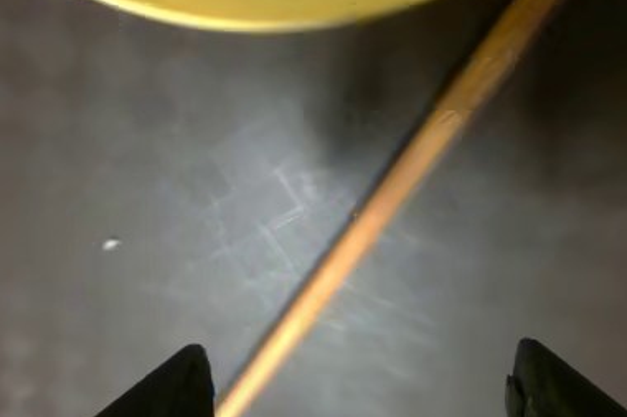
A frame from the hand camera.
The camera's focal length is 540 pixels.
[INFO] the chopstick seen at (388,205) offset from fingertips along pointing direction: 5.3 cm
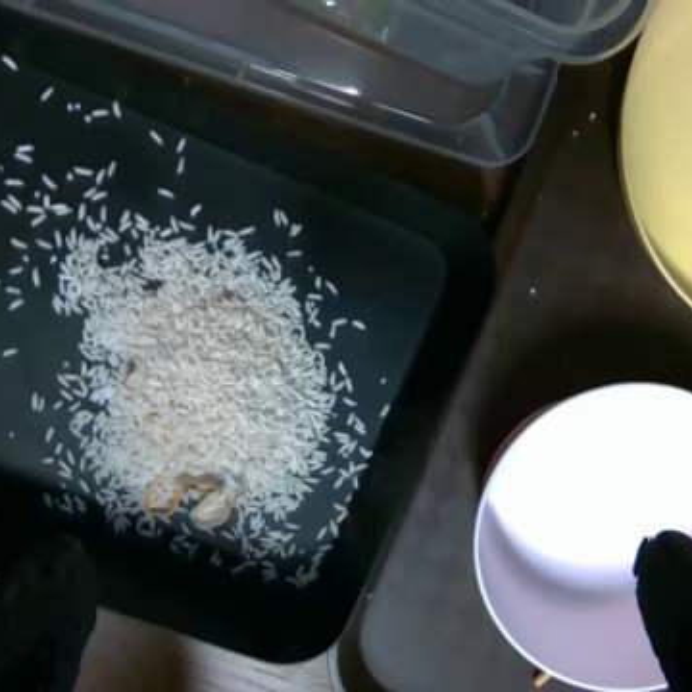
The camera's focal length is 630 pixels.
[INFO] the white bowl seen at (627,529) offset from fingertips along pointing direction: 14.8 cm
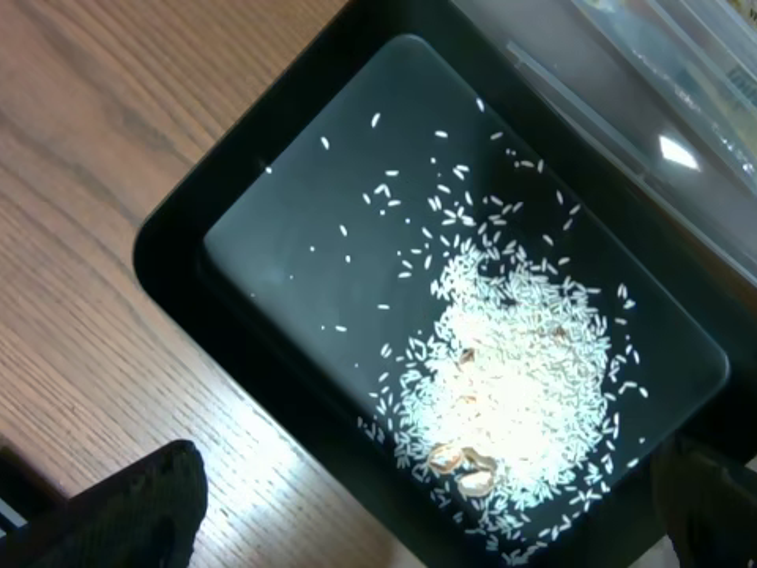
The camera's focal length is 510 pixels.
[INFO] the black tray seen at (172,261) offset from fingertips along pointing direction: 16.3 cm
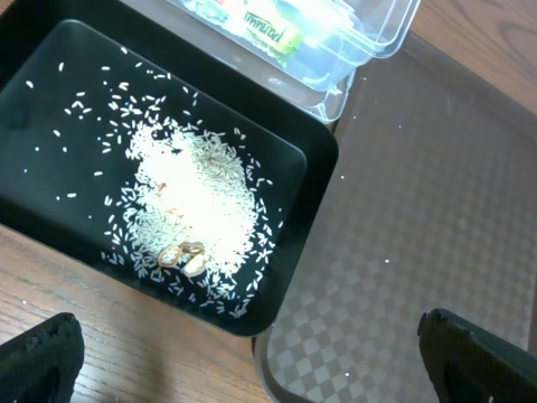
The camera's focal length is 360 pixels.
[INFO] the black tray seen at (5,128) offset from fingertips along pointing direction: 19.9 cm
